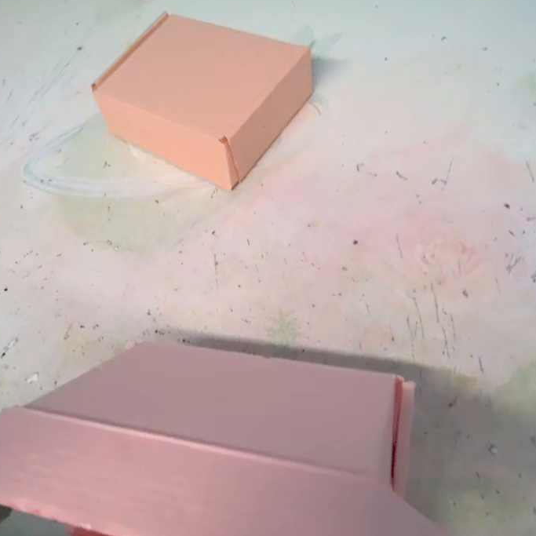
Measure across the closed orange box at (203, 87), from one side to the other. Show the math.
Physical size ≈ 11.6 cm
Edges: (168, 161), (232, 29)
Size in pixels = √((232 − 168)² + (161 − 29)²) = 147 px
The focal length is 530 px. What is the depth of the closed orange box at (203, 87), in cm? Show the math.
Depth = focal length × physical size / size in pixels = 530 × 11.6 / 147 = 41.8 cm
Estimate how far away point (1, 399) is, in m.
0.368
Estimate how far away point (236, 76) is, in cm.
40.9
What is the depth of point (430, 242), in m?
0.340
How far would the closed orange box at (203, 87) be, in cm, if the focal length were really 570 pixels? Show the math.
Depth = focal length × physical size / size in pixels = 570 × 11.6 / 147 = 45.0 cm
